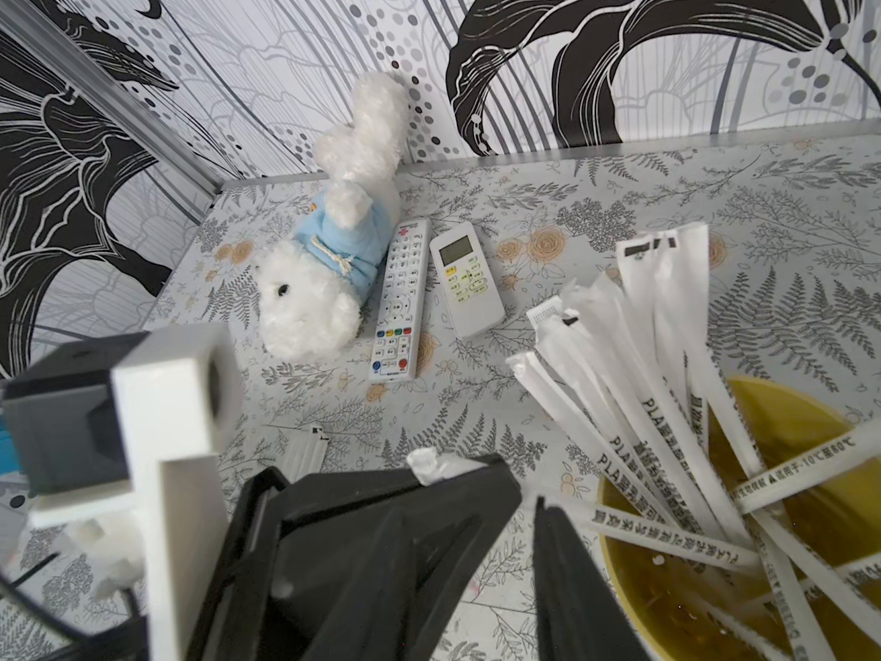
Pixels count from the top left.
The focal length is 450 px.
Q1. The gripper needs to line up with the yellow storage container near (x=869, y=499); what side-to-side move does that take? Measure in metres. Count right as positive.
A1. +0.162

Q2. Does the white plush toy near (x=324, y=289) lie on the left-hand or right-hand side of the gripper?
A2. left

Q3. What's the z-distance of the yellow storage container near (x=869, y=499) from the camera? Measure in metres.
A3. 0.186

Q4. Quick check: fingertips to the white plush toy near (x=324, y=289), along the approach axis, how far? Measure in metres.
A4. 0.330

